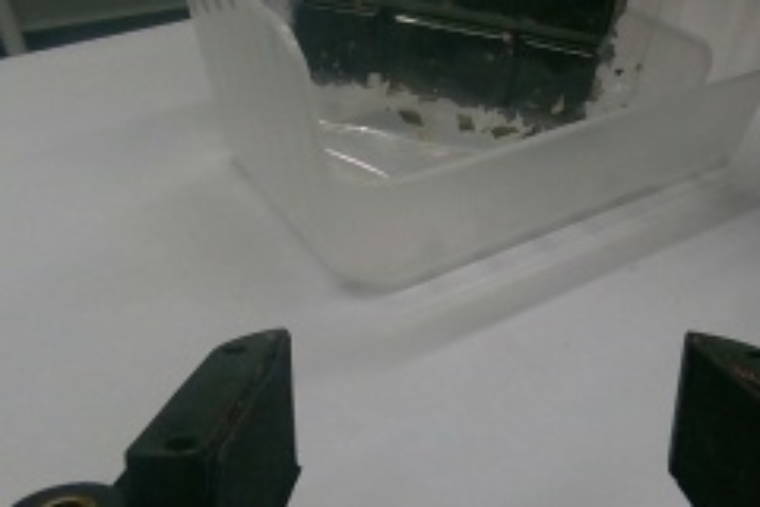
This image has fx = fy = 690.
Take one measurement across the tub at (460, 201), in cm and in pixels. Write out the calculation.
Physical span ≈ 23.0 cm
Opposite edges: (223, 126), (745, 126)
Apparent span = 745 - 223 = 522 px
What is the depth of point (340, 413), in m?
0.214
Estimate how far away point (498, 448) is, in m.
0.208
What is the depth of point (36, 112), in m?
0.334
